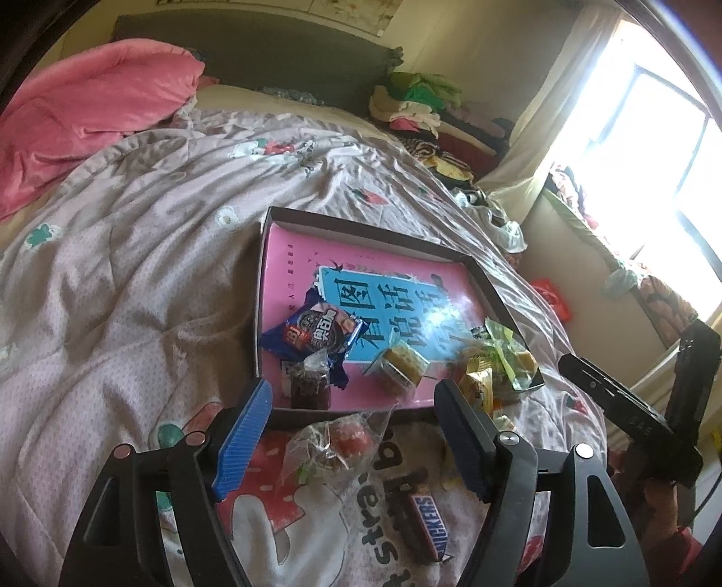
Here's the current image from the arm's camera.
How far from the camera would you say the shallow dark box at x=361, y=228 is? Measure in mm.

332

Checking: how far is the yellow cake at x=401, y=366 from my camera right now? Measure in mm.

208

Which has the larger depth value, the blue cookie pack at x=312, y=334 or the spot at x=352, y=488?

blue cookie pack at x=312, y=334

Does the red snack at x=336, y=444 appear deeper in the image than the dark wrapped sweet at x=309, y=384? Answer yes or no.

no

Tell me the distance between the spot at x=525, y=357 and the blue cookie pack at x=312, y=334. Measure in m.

0.215

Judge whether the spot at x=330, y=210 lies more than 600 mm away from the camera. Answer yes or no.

no

